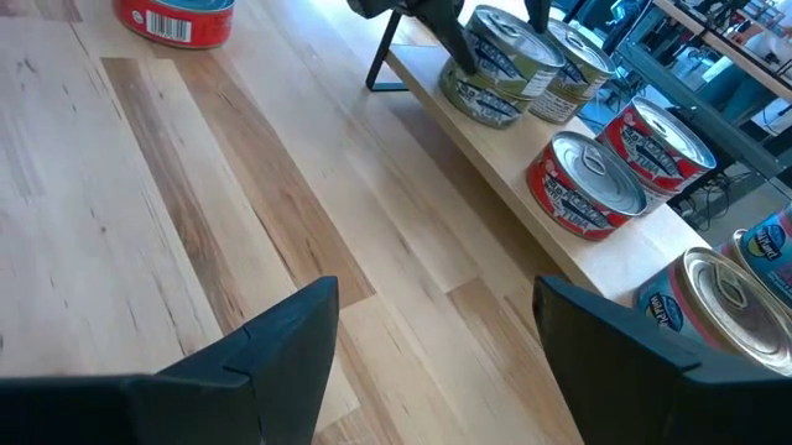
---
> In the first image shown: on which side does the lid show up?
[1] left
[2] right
[2] right
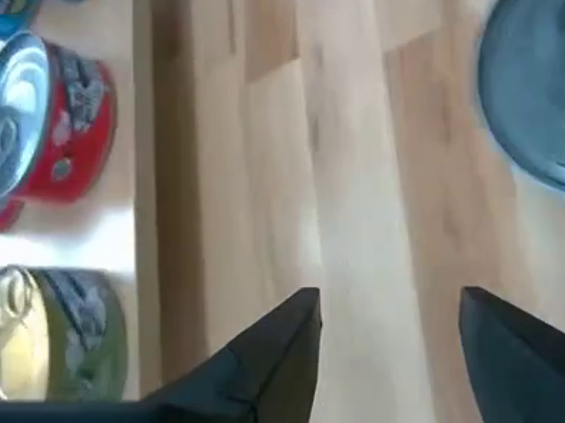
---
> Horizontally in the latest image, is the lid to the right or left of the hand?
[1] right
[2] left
[2] left
